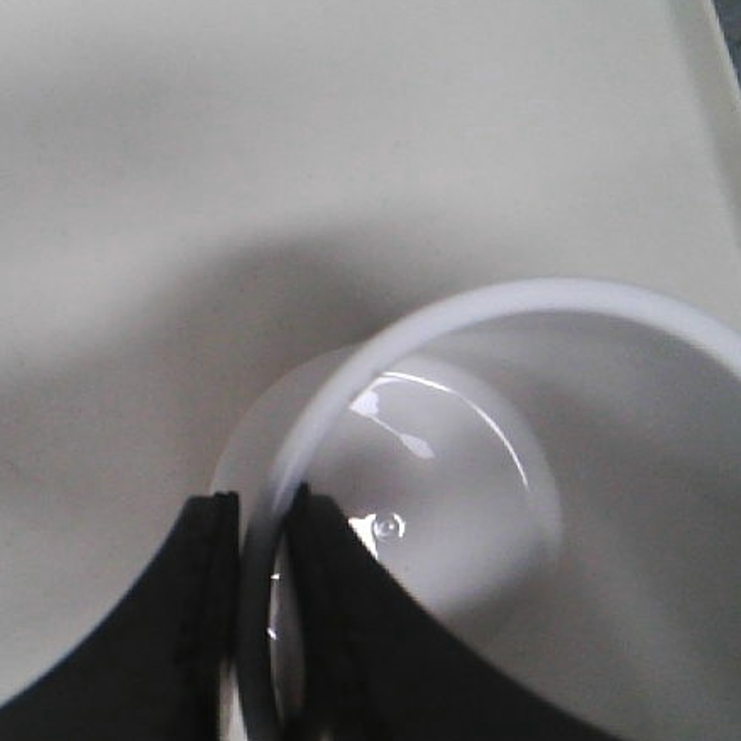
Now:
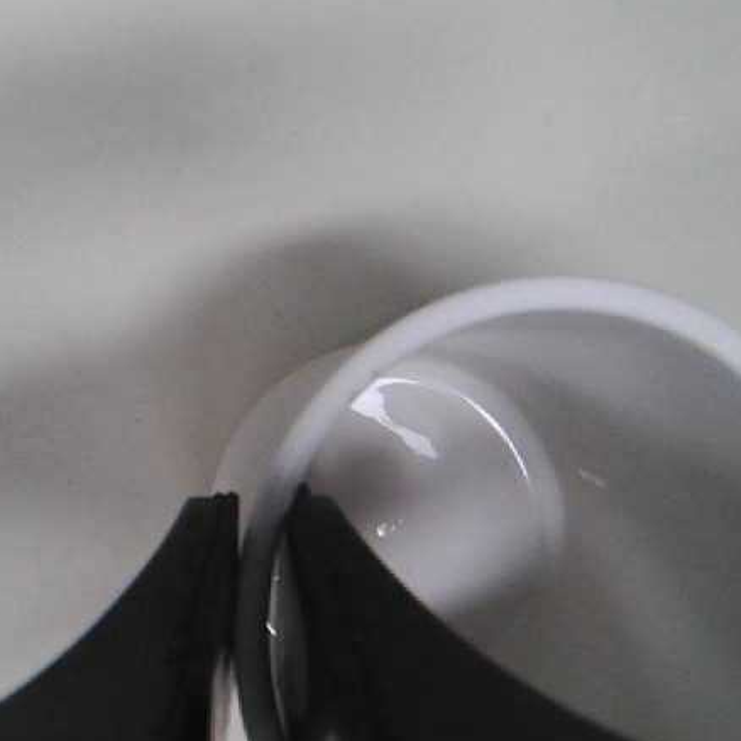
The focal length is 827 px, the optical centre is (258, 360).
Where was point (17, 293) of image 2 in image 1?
[2, 291]
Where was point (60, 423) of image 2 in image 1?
[46, 423]
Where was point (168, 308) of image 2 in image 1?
[155, 307]
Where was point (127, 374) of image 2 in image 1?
[114, 373]
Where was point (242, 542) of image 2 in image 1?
on the gripper
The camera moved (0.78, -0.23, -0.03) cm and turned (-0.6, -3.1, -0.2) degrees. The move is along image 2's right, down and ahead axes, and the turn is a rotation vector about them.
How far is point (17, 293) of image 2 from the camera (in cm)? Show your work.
In image 1: (2, 291)
Lens distortion: small
Corrected for the turn = (2, 291) rotated by (0.6, 3.1, 0.2) degrees = (50, 283)
Disparity in x = 50 - 17 = 33 px
Pixels from centre = 50 - 258 = -208 px
Depth = (focal length × move right - pixels from centre × move ahead) / disparity = (827 × 0.78 - (-208) × (-0.03)) / 33 = (645.06 - 6.24) / 33 = 638.82 / 33 = 19.4 cm
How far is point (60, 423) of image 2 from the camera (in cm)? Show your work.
In image 1: (46, 423)
Lens distortion: small
Corrected for the turn = (46, 423) rotated by (0.6, 3.1, 0.2) degrees = (93, 413)
Disparity in x = 93 - 60 = 33 px
Pixels from centre = 93 - 258 = -165 px
Depth = (focal length × move right - pixels from centre × move ahead) / disparity = (827 × 0.78 - (-165) × (-0.03)) / 33 = (645.06 - 4.95) / 33 = 640.11 / 33 = 19.4 cm
